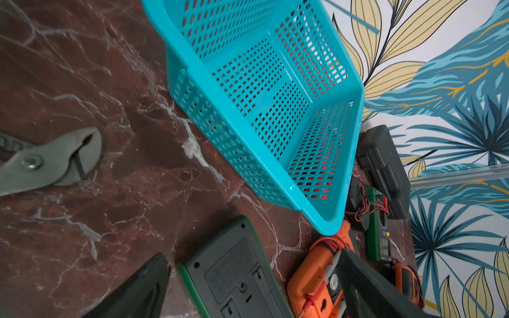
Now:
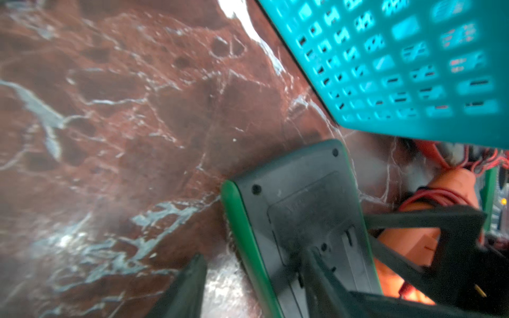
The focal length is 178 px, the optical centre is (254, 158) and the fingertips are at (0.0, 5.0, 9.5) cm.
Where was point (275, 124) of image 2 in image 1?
[218, 212]
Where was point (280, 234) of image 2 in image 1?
[213, 286]
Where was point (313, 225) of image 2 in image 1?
[234, 274]
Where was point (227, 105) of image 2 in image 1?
[189, 208]
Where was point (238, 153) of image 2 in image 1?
[196, 235]
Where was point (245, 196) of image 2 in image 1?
[190, 271]
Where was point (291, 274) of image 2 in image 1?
[223, 308]
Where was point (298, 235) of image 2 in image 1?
[225, 283]
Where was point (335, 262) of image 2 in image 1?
[251, 292]
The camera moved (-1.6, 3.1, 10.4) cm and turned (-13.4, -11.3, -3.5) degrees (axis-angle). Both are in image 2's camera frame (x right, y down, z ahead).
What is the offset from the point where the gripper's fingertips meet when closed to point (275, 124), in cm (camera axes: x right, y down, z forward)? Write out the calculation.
Match in image 1: (218, 212)
Lens distortion: small, but non-square pixels can throw off triangulation
Estimated depth: about 13.0 cm
Right of the camera: about 1.5 cm
Down from the camera: about -2.3 cm
From the fingertips = (right, down, depth) - fingertips = (1.5, -2.3, 13.0) - (0.0, 5.0, 9.5) = (1.5, -7.3, 3.5) cm
If I closed now, would that point be between the fingertips? no
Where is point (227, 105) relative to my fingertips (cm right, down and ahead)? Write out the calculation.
Match in image 1: (189, 208)
Lens distortion: small, but non-square pixels can throw off triangulation
Estimated depth: about 11.3 cm
Right of the camera: about -1.7 cm
Down from the camera: about -3.1 cm
From the fingertips = (right, down, depth) - fingertips = (-1.7, -3.1, 11.3) - (0.0, 5.0, 9.5) = (-1.7, -8.1, 1.8) cm
If I closed now, would that point be between the fingertips? no
